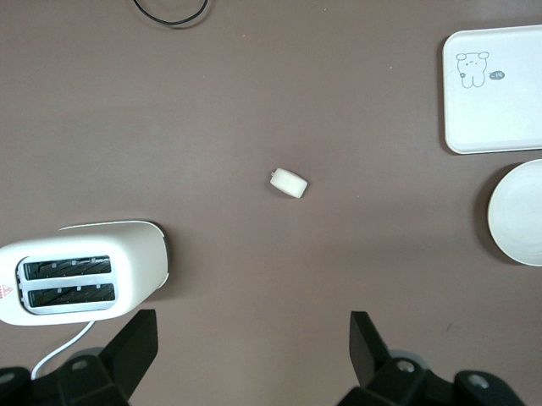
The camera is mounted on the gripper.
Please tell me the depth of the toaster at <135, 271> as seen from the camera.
approx. 491 millimeters
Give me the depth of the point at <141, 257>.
approx. 514 millimeters
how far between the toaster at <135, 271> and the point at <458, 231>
approx. 581 millimeters
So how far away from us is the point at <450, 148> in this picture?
approx. 607 millimeters
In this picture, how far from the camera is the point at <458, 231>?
approx. 627 millimeters
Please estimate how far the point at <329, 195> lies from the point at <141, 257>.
approx. 346 millimeters
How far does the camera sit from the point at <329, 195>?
approx. 622 millimeters
